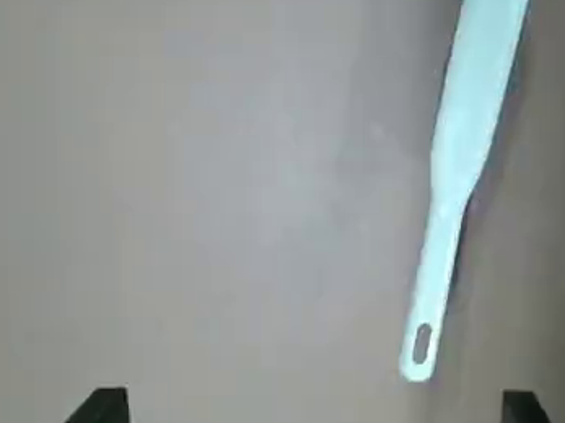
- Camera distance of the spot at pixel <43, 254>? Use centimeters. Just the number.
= 56.1
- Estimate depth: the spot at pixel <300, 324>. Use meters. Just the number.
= 0.534
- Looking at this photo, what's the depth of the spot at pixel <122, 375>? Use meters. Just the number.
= 0.587
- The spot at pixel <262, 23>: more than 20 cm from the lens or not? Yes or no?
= yes
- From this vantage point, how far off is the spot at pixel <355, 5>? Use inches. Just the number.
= 17.3
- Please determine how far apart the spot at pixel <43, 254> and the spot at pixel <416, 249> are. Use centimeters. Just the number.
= 31.5
